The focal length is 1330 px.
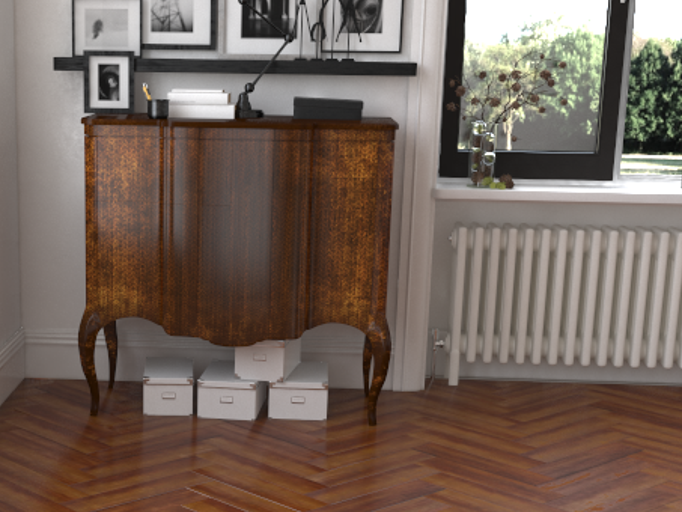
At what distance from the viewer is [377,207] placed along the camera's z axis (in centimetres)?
529

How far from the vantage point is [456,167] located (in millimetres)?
6174

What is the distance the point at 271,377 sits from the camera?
17.9ft

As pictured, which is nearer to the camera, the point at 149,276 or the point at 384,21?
the point at 149,276

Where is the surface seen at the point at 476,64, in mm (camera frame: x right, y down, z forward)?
(589, -837, 6134)

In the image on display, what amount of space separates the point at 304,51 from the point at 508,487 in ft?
6.97

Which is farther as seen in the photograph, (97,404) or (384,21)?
(384,21)

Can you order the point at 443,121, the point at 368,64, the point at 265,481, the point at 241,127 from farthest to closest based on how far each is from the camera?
the point at 443,121 > the point at 368,64 > the point at 241,127 > the point at 265,481

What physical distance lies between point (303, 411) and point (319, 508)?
43.4 inches

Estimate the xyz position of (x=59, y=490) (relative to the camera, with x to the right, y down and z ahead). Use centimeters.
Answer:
(-96, 80, 446)

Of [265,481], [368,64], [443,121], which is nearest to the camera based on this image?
[265,481]

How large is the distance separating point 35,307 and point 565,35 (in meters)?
2.63

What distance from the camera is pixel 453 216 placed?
6.33 metres

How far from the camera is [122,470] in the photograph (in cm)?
471

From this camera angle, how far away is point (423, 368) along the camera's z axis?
238 inches

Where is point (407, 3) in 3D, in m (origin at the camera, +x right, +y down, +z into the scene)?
(0.27, -1.05, 5.81)

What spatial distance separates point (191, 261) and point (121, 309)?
36 cm

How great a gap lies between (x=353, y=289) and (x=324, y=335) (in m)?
0.72

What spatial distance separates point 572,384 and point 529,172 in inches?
39.2

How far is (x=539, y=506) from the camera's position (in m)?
4.53

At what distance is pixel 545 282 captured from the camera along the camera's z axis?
6.12 meters

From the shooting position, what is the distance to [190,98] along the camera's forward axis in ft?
17.7

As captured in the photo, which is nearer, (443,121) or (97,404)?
(97,404)
